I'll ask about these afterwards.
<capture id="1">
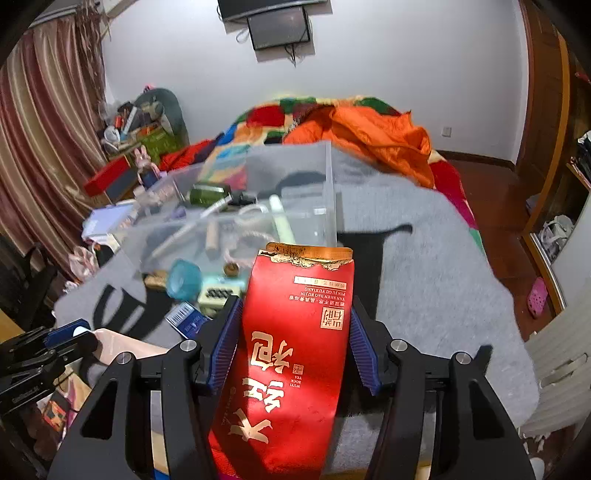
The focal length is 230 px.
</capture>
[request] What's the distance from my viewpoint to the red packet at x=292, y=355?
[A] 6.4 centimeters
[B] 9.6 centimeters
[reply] [B]
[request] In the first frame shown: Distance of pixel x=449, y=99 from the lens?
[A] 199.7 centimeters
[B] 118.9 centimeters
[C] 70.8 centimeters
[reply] [B]
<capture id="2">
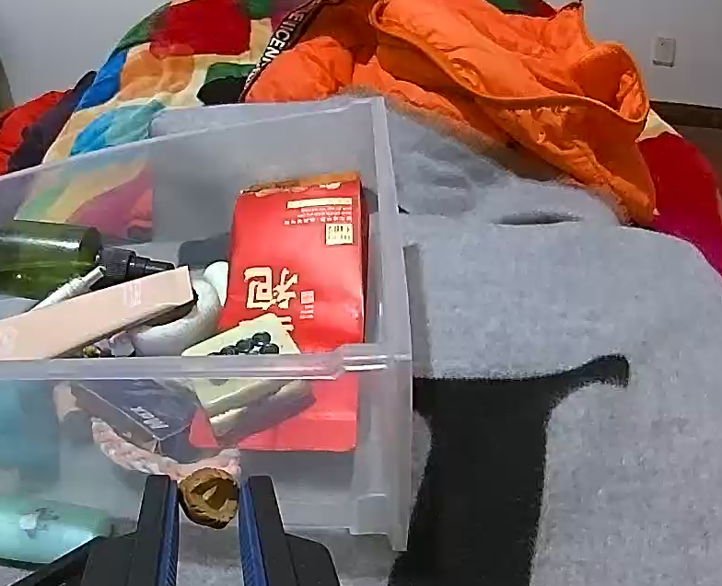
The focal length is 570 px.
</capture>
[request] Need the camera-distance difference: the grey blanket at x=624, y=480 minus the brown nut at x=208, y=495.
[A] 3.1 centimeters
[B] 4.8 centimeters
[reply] [B]
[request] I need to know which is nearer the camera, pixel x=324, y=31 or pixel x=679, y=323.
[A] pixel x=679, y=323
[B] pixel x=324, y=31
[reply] [A]
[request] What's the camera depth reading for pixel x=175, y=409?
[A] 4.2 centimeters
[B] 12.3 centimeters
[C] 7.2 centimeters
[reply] [B]
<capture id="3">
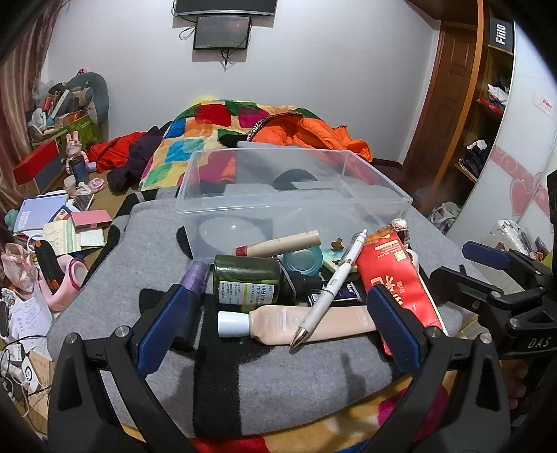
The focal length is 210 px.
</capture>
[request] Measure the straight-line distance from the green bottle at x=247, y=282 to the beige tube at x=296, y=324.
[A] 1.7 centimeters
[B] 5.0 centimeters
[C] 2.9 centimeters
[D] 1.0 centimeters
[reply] [B]
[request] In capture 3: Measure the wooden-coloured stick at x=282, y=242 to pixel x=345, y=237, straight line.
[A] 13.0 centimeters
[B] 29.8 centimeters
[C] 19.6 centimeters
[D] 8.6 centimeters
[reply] [D]
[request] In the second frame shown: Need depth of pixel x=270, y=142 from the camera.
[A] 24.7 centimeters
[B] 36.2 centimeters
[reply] [A]
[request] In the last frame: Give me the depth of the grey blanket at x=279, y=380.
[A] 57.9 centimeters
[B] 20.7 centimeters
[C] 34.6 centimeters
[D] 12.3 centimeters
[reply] [D]
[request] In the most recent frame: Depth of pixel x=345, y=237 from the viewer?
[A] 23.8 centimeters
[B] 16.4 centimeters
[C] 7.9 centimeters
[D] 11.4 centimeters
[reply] [A]
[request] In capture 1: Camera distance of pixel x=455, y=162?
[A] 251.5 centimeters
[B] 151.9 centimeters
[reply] [B]
